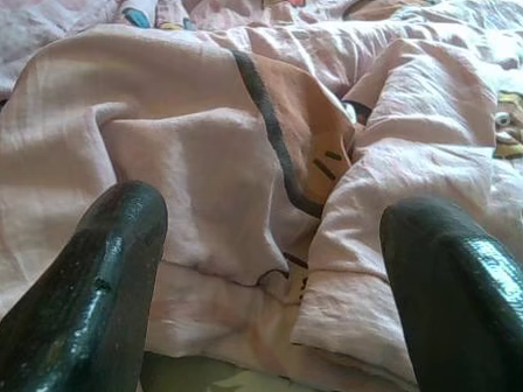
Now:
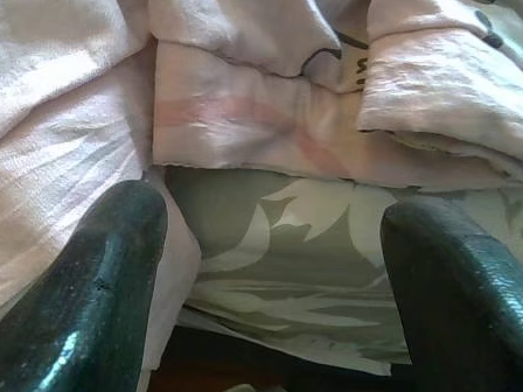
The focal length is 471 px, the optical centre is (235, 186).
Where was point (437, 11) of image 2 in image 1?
[356, 259]
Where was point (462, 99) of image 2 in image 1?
[368, 331]
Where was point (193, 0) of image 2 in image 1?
[180, 232]
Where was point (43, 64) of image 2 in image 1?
hidden
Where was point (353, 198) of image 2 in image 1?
out of view
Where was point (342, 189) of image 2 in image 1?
[280, 385]
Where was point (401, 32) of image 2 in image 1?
[329, 270]
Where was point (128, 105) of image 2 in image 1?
hidden
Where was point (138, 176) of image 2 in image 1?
hidden
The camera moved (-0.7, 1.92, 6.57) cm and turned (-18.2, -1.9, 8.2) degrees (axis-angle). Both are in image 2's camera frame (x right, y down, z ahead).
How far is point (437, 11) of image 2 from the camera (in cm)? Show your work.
Same point in image 1: (356, 259)
Lens distortion: small
With the camera's turn undone = (356, 259) rotated by (18.2, 1.9, -8.2) degrees = (372, 89)
Shift in y = 89 - 11 = 78 px
Pixels from centre = 89 - 186 = -97 px
Depth = (focal length × move down - pixels from centre × move ahead) / shift = (471 × 1.92 - (-97) × 6.57) / 78 = (904.32 - (-637.29)) / 78 = 1541.61 / 78 = 19.8 cm
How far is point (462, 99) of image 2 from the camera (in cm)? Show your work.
Same point in image 1: (368, 331)
Lens distortion: small
With the camera's turn undone = (368, 331) rotated by (18.2, 1.9, -8.2) degrees = (388, 157)
Shift in x = 388 - 462 = -74 px
Pixels from centre = 388 - 235 = 153 px
Depth = (focal length × move right - pixels from centre × move ahead) / shift = (471 × (-0.7) - 153 × 6.57) / (-74) = (-329.7 - 1005.21) / (-74) = -1334.91 / (-74) = 18.0 cm
